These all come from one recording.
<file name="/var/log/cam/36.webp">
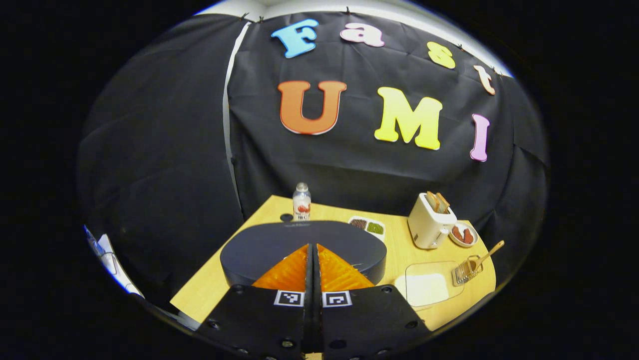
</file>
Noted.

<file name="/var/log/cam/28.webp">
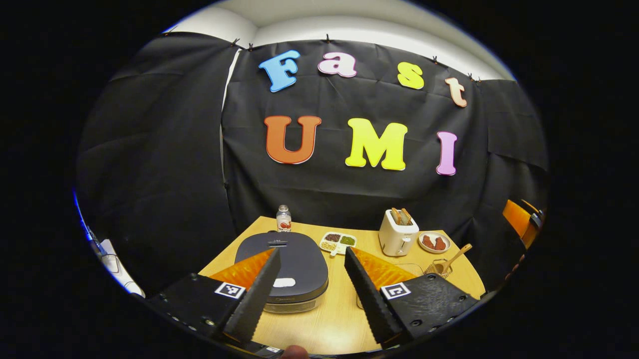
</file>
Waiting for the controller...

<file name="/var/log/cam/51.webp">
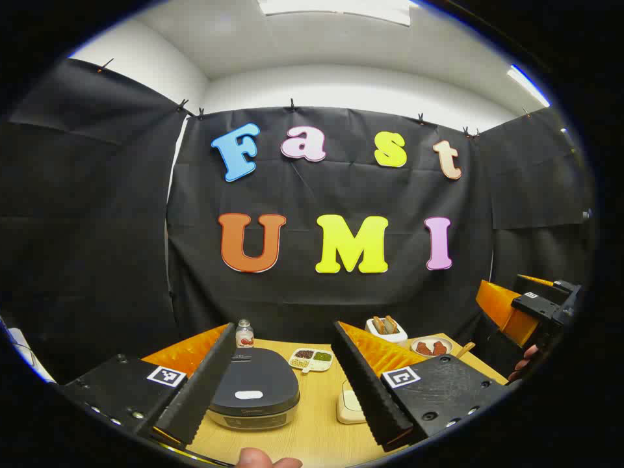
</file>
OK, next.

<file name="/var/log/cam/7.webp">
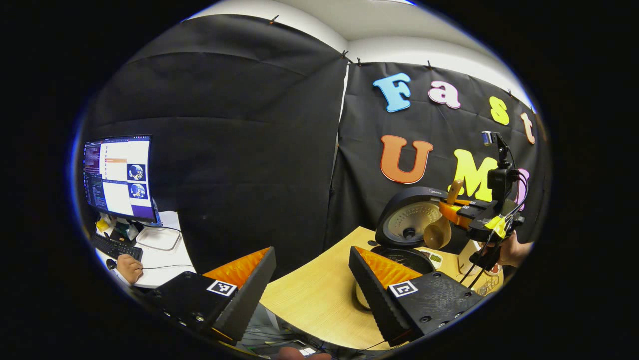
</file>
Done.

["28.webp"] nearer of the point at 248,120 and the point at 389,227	point at 389,227
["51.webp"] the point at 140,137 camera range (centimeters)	61
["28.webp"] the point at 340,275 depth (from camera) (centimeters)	46
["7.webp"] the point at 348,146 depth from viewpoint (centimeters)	102
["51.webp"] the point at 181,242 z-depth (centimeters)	88
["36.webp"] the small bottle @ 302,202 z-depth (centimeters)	51
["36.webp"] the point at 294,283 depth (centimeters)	8
